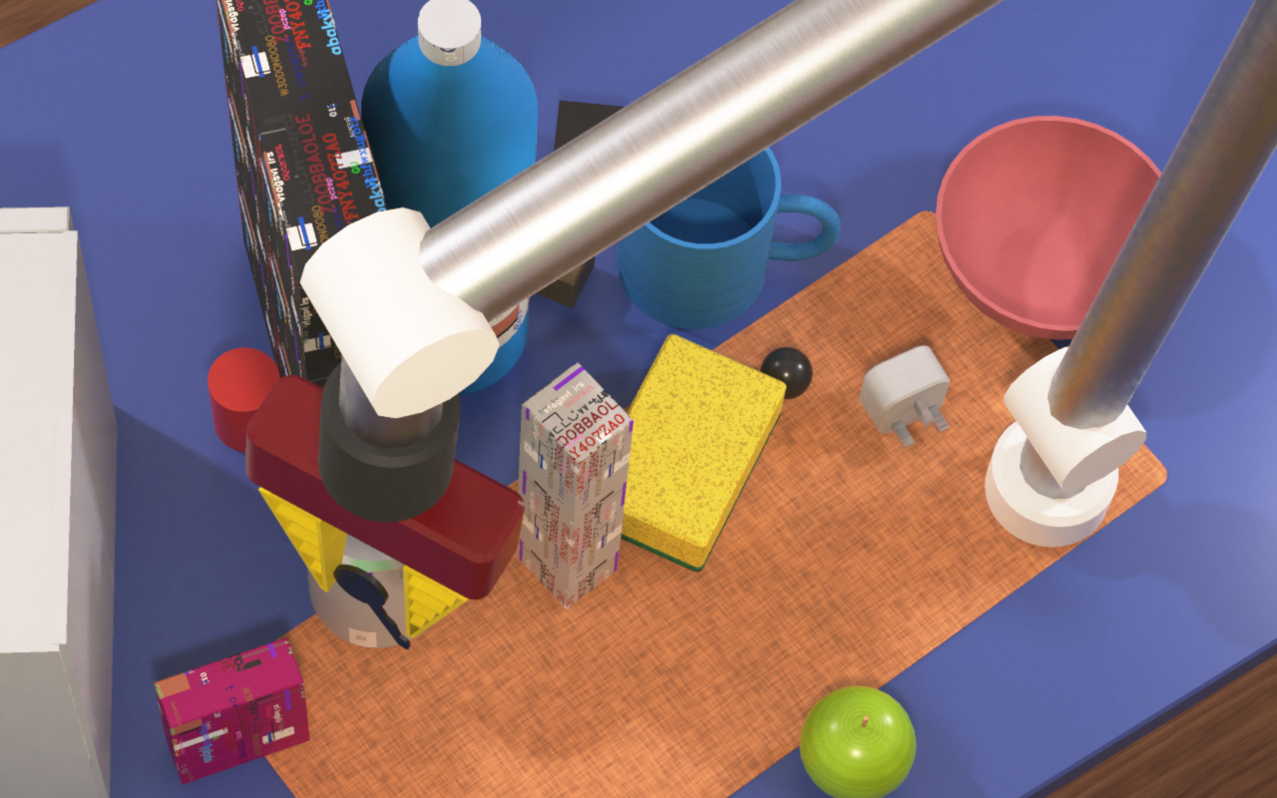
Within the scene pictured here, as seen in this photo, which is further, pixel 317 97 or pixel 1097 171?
pixel 1097 171

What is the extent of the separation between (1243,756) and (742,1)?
1035mm

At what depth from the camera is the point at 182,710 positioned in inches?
65.25

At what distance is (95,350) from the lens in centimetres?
170.2

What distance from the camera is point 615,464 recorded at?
1659mm

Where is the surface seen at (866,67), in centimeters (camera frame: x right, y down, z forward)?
(8.3, -12.1, 121.0)

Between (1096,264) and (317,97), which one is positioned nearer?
(317,97)

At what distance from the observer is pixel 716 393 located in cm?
180.4

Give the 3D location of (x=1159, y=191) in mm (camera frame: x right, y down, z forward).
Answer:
(245, -98, 1557)

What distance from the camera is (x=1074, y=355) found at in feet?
5.518

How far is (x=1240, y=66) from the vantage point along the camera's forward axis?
145.8 centimetres

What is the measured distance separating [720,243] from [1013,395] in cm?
17.8

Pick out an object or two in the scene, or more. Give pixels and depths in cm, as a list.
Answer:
- ball (789, 370): 182.2 cm
- box (233, 710): 166.5 cm

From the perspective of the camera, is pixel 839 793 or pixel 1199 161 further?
pixel 839 793

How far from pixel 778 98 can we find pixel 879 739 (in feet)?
1.890

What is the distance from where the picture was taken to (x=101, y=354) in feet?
5.691

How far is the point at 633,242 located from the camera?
1817 mm

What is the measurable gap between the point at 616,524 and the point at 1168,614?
31.2 cm
